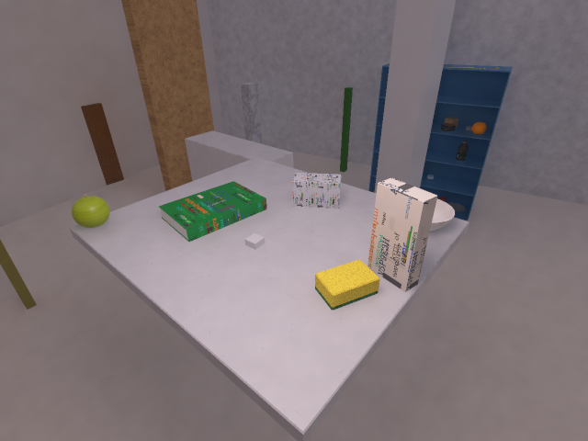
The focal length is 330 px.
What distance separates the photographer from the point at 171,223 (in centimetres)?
80.9

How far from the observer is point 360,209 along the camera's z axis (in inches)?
34.16

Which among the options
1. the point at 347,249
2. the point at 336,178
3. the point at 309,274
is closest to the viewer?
the point at 309,274

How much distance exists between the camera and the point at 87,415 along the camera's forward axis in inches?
47.29

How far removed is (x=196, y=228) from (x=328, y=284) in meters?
0.345

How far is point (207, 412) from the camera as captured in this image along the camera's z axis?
1.206 metres

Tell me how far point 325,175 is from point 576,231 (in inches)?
87.01

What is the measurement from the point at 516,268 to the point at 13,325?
259.4 cm

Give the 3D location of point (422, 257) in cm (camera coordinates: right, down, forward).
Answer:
(22.4, 6.5, 58.3)

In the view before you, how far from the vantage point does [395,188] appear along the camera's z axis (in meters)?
0.548

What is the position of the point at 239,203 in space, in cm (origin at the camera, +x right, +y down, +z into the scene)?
(-13.7, -4.3, 83.9)

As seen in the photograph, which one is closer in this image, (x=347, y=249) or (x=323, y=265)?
(x=323, y=265)

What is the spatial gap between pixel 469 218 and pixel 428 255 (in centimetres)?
192.3

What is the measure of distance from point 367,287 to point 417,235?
122mm

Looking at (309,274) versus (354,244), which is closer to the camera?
(309,274)

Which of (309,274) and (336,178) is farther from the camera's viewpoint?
(336,178)

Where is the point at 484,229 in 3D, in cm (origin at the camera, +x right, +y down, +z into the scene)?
(127.2, 5.8, 222.9)

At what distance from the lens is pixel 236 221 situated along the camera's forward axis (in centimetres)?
82.4

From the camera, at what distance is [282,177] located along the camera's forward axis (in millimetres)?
1057

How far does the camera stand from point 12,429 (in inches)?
45.83

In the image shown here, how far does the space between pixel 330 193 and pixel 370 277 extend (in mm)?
325

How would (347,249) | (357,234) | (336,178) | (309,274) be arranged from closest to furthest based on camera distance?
(309,274) < (347,249) < (357,234) < (336,178)

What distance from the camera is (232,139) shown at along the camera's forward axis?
2121 mm
